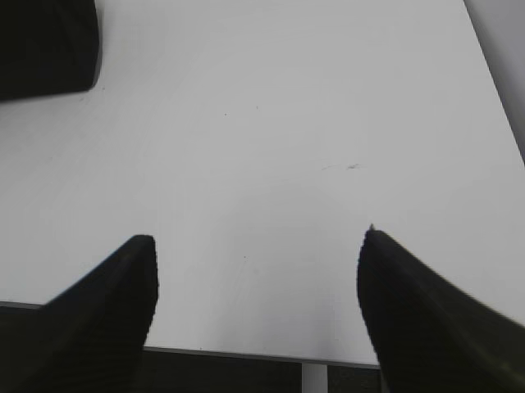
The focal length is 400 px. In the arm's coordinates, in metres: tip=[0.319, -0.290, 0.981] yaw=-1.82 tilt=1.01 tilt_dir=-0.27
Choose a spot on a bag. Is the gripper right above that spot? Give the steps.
Bag: at (44, 44)
Going straight down, the gripper lands at: (246, 371)
Offset right in the picture ≈ -0.198 m
Offset up in the picture ≈ 0.282 m
Picture right, in the arm's axes = (cos(yaw), sin(yaw)) = (cos(-1.82), sin(-1.82)) = (-0.247, -0.969)
Picture up, in the arm's axes = (-sin(yaw), cos(yaw)) = (0.969, -0.247)
Move = offset right × picture right + offset up × picture up = -0.198 × (-0.247, -0.969) + 0.282 × (0.969, -0.247) = (0.322, 0.122) m
New position = tip + move = (0.319, -0.290) + (0.322, 0.122) = (0.641, -0.168) m
Length of the move = √(0.322² + 0.122²) = 0.344 m
Lined up (within 0.02 m)? 0.344 ≥ 0.02, so no
